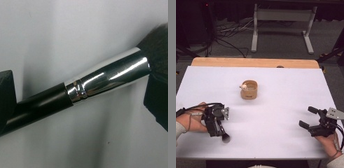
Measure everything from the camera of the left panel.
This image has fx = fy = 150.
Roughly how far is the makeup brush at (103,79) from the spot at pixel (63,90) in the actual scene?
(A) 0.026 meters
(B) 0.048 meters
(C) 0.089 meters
A
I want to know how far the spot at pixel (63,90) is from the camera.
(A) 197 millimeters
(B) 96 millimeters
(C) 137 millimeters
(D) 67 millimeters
B
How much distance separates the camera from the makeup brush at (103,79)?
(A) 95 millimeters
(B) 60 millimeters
A
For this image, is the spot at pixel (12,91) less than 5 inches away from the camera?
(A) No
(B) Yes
B
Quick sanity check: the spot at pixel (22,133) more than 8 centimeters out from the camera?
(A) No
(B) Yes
B
